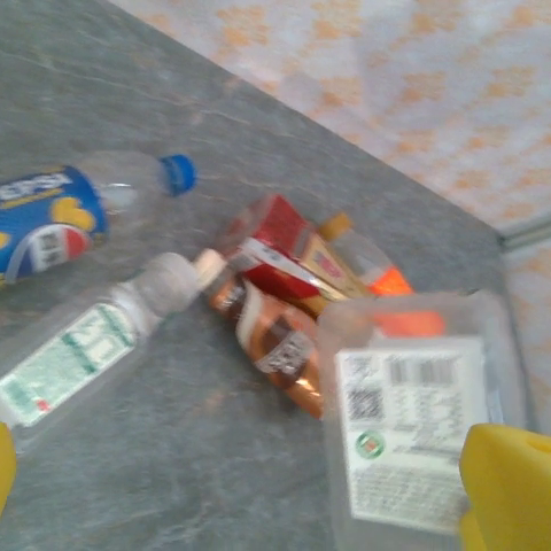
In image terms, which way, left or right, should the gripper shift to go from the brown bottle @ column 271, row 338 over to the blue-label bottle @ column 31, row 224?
Left

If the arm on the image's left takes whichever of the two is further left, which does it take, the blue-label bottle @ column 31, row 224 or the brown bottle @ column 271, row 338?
The blue-label bottle

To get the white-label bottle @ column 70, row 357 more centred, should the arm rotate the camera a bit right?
No

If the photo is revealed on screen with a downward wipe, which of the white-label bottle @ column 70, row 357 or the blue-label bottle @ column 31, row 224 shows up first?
The blue-label bottle

